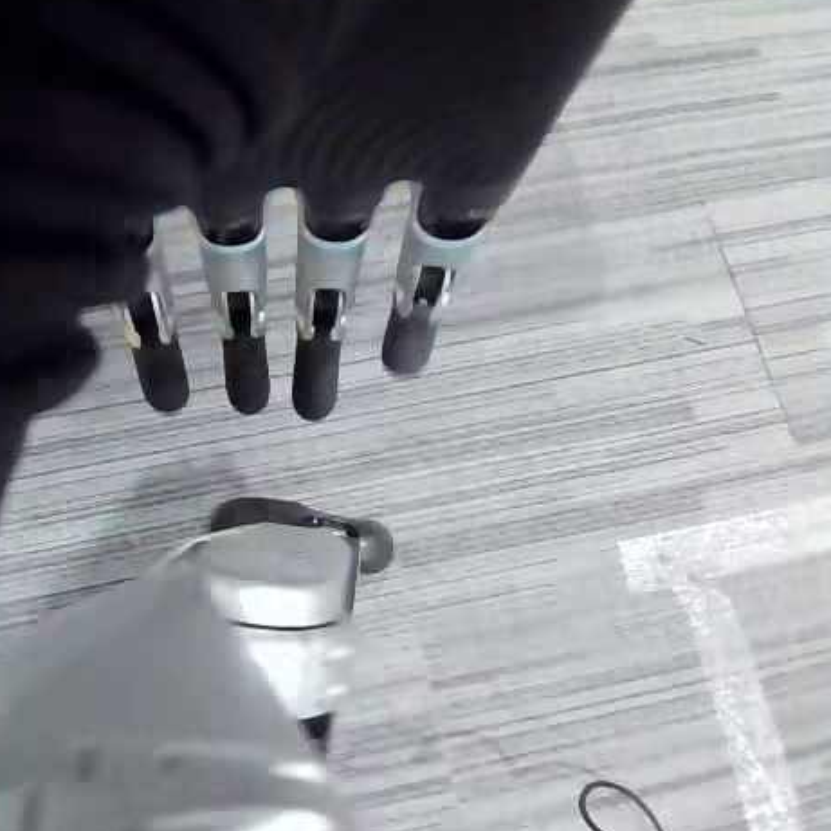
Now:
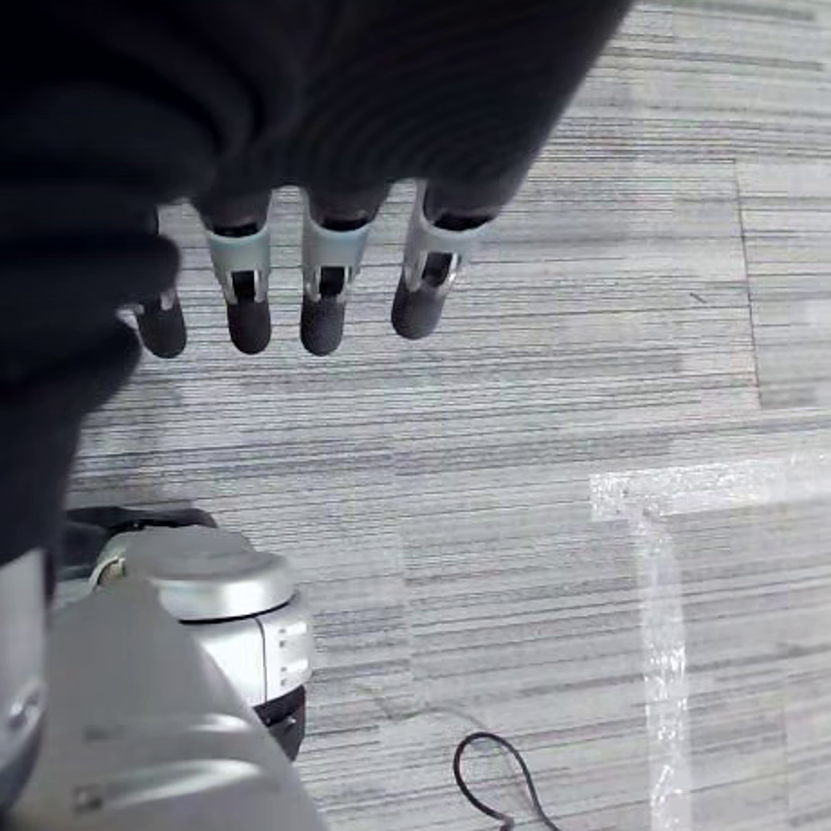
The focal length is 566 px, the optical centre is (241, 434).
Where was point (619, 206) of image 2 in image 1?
[587, 267]
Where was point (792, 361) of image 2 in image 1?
[820, 390]
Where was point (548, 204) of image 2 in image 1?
[513, 279]
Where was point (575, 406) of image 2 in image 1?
[585, 471]
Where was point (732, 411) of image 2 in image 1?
[765, 453]
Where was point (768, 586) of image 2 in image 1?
out of view
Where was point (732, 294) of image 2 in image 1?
[733, 331]
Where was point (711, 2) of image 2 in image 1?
[643, 63]
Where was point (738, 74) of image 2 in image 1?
[687, 122]
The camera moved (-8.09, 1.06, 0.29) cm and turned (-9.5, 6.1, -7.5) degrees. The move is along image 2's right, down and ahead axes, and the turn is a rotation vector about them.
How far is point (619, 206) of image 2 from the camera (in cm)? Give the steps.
In image 1: (587, 267)
Lens distortion: small
Without the rotation = (587, 267) rotated by (9.5, -6.1, 7.5) degrees = (550, 217)
Parallax in x = 550 − 619 = -69 px
Pixels from centre = 550 − 241 = 309 px
Depth = (focal length × move right − pixels from centre × move ahead) ÷ parallax = (566 × (-8.09) − 309 × 0.29) ÷ (-69) = (-4578.94 − 89.61) ÷ (-69) = -4668.55 ÷ (-69) = 67.7 cm
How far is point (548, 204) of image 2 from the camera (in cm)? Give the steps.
In image 1: (513, 279)
Lens distortion: small
Without the rotation = (513, 279) rotated by (9.5, -6.1, 7.5) degrees = (479, 217)
Parallax in x = 479 − 548 = -69 px
Pixels from centre = 479 − 241 = 238 px
Depth = (focal length × move right − pixels from centre × move ahead) ÷ parallax = (566 × (-8.09) − 238 × 0.29) ÷ (-69) = (-4578.94 − 69.02) ÷ (-69) = -4647.96 ÷ (-69) = 67.4 cm
